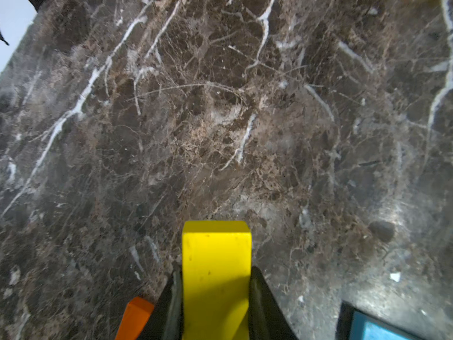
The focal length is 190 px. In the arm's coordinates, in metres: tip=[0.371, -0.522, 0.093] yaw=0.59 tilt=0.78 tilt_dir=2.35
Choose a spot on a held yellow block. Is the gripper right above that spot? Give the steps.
Held yellow block: pixel (216, 244)
Spot straight below the gripper: (211, 276)
Gap right in the picture ≈ 0.006 m
Gap up in the picture ≈ 0.016 m
Picture right, in the arm's axes = (cos(yaw), sin(yaw)) = (cos(0.59), sin(0.59)) = (0.831, 0.556)
Picture up, in the arm's axes = (-sin(yaw), cos(yaw)) = (-0.556, 0.831)
Move = gap right × picture right + gap up × picture up = 0.006 × (0.831, 0.556) + 0.016 × (-0.556, 0.831) = (-0.004, 0.017) m
New position = tip + move = (0.371, -0.522) + (-0.004, 0.017) = (0.367, -0.505) m
Length of the move = √((-0.004)² + 0.017²) = 0.017 m
Lined up (within 0.02 m)? 0.017 < 0.02, so yes
